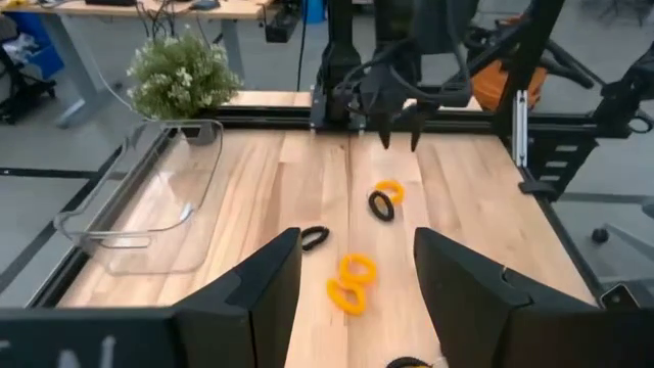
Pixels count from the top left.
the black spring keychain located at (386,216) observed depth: 550 mm.
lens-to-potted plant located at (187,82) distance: 568 mm.
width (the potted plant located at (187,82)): 169 mm.
